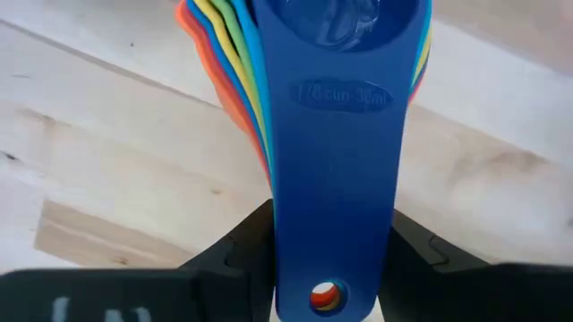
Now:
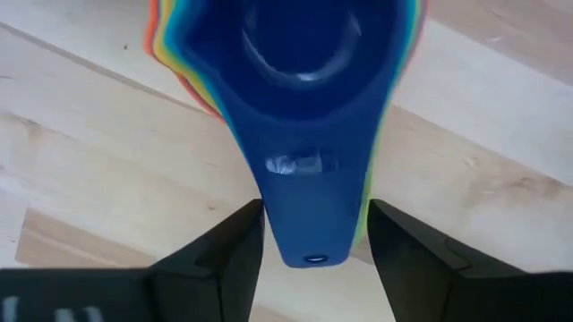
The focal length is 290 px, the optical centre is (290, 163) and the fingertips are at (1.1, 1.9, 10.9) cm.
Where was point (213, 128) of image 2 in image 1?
[219, 119]
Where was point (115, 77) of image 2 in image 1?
[125, 73]
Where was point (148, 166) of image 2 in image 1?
[158, 156]
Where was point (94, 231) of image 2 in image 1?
[108, 218]
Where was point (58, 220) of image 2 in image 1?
[74, 209]
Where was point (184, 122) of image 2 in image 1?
[192, 115]
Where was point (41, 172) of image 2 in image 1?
[56, 163]
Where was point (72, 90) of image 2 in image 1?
[84, 86]
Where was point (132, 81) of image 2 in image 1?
[141, 77]
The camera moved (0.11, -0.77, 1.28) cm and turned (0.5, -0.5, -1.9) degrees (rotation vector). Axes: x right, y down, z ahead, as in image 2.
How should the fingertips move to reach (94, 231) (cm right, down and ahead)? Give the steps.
Same point in image 1: (108, 218)
Lens distortion: small
Without the rotation = (108, 218) rotated by (-0.5, 0.5, 1.9) degrees = (109, 214)
Parallax in y = 214 − 231 = -17 px
Pixels from centre = 214 − 163 = 51 px
Depth = (focal length × move down − pixels from centre × move ahead) ÷ parallax = (290 × (-0.77) − 51 × 1.28) ÷ (-17) = (-223.3 − 65.28) ÷ (-17) = -288.58 ÷ (-17) = 17.0 cm
Right of the camera ≈ -11.7 cm
Down from the camera ≈ 4.0 cm
Offset = (right, down, depth) − fingertips = (-11.7, 4.0, 17.0) − (1.1, 1.9, 10.9) = (-12.8, 2.1, 6.1) cm
Between the fingers? no
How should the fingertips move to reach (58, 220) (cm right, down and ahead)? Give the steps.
Same point in image 1: (74, 209)
Lens distortion: small
Without the rotation = (74, 209) rotated by (-0.5, 0.5, 1.9) degrees = (76, 204)
Parallax in x = 76 − 58 = 18 px
Pixels from centre = 76 − 290 = -214 px
Depth = (focal length × move right − pixels from centre × move ahead) ÷ parallax = (290 × 0.11 − (-214) × 1.28) ÷ 18 = (31.9 − (-273.92)) ÷ 18 = 305.82 ÷ 18 = 17.0 cm
Right of the camera ≈ -13.8 cm
Down from the camera ≈ 3.4 cm
Offset = (right, down, depth) − fingertips = (-13.8, 3.4, 17.0) − (1.1, 1.9, 10.9) = (-14.9, 1.5, 6.1) cm
Between the fingers? no
